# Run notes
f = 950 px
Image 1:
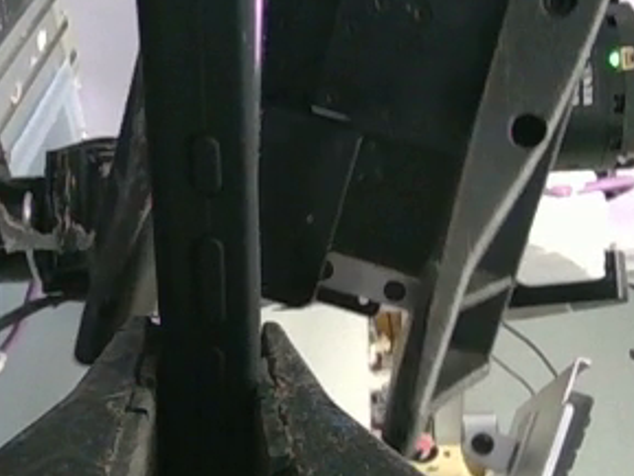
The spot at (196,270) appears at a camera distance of 4.1 in.
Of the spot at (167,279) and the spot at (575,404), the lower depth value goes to the spot at (167,279).
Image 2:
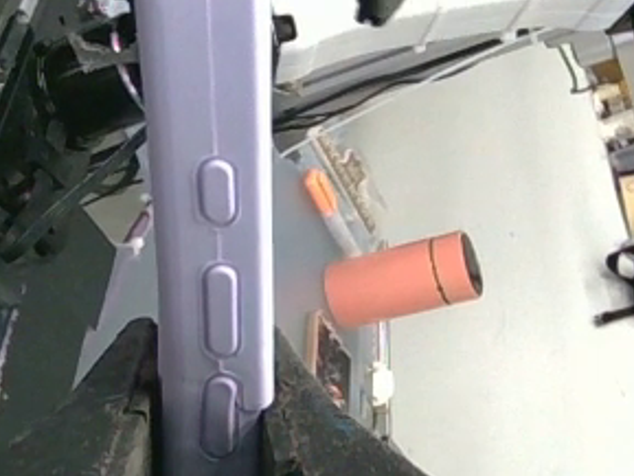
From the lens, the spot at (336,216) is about 38.2 in away.
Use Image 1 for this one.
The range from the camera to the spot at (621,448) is 125.4 in.
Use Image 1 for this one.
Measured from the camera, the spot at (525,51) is 8.7 in away.
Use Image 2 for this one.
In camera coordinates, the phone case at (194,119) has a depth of 3.5 in.
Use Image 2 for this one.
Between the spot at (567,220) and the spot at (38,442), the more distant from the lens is the spot at (567,220).
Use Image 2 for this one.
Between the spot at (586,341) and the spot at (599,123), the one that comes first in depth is the spot at (586,341).
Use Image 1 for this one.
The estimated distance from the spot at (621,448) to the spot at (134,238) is 127.4 in.
